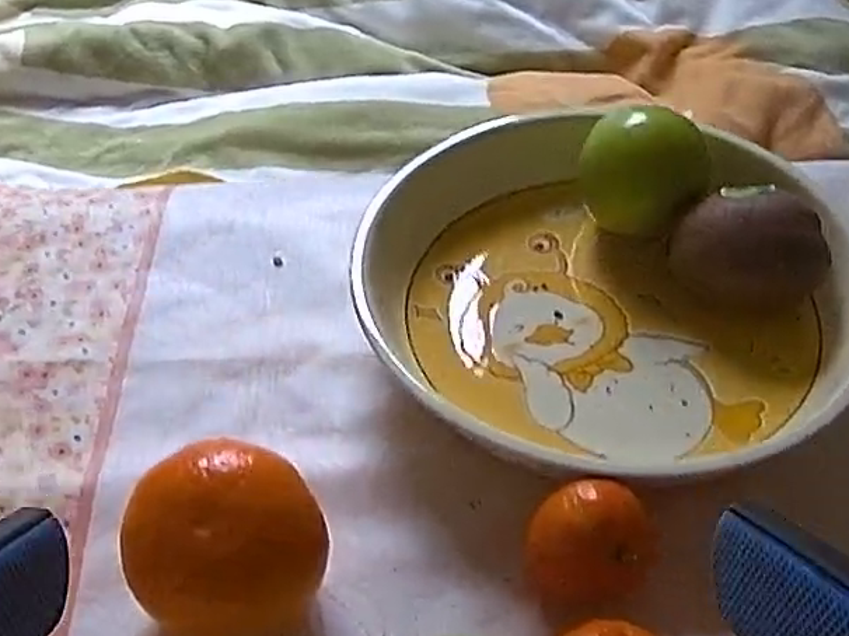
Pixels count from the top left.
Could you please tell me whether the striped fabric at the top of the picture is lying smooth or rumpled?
Rumpled
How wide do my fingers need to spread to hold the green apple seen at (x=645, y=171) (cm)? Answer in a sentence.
A gripper closing on the green apple seen at (x=645, y=171) needs an opening of about 5.6 cm.
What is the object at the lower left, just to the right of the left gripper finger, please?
An orange citrus fruit
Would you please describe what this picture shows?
A gripper's two blue-padded fingers reach over a pale cloth with orange citrus fruits on it, beside a dish with a cartoon duck design that holds a round green fruit and a brown kiwi, with rumpled striped fabric behind.
